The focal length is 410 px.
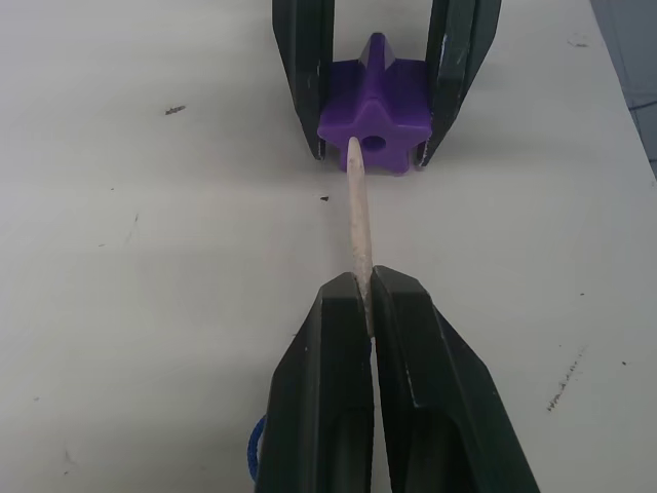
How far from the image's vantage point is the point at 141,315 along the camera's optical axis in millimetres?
112

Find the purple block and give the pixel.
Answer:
(373,104)

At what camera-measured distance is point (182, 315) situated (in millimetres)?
112

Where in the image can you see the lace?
[356, 221]

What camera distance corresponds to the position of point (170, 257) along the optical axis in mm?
120

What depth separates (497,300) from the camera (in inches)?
4.33

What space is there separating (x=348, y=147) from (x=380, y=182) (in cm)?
1.7

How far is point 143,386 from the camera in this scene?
0.103 meters

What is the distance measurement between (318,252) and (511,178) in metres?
0.066

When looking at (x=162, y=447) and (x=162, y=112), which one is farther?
(x=162, y=112)

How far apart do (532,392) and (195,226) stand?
104mm

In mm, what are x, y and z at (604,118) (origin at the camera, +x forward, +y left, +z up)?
(138, -95, 44)

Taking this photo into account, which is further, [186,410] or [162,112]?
[162,112]

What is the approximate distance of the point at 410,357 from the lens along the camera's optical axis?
0.065 metres

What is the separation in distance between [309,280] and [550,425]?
0.070 meters

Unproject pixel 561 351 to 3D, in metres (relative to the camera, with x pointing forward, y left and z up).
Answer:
(0.104, -0.060, -0.028)

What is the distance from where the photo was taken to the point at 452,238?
0.388 ft

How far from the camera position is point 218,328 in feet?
0.359

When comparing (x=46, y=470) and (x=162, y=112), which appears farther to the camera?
(x=162, y=112)
